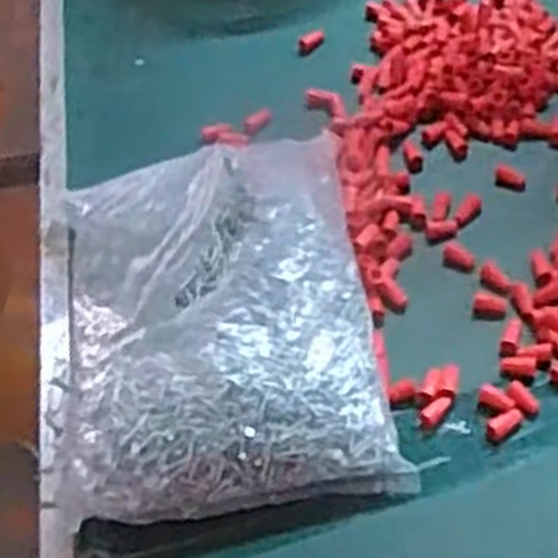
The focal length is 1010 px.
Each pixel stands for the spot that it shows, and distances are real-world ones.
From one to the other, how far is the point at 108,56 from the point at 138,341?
1.100 feet

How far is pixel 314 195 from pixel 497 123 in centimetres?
17.1

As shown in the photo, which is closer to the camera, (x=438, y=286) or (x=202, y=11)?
(x=438, y=286)

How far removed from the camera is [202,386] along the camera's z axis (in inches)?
23.97

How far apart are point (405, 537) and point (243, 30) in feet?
1.552

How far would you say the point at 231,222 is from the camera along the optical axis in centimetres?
66.0

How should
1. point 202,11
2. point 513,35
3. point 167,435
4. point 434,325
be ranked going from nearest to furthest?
point 167,435, point 434,325, point 513,35, point 202,11

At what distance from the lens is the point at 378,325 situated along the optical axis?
67.6 cm

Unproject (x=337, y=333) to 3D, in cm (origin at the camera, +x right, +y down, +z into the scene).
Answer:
(3.7, 3.4, 63.3)

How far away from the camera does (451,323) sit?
669 mm

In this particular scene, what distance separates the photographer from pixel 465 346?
0.655 meters

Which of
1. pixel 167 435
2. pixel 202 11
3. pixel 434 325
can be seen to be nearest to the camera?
pixel 167 435

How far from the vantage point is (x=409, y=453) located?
61.7 cm

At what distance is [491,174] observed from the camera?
0.736 meters

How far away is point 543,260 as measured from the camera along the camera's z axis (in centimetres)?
68.1

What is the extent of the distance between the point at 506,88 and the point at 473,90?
2.6cm

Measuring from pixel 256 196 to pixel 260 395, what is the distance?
0.140 m

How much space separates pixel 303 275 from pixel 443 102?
0.688ft

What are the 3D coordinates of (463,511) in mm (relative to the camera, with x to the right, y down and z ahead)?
(110, 139, 596)

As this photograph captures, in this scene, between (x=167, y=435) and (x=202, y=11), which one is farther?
(x=202, y=11)

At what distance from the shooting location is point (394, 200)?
2.372 ft

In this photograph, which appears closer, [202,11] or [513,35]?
[513,35]

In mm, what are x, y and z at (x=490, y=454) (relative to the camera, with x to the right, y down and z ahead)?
(130, 108, 614)
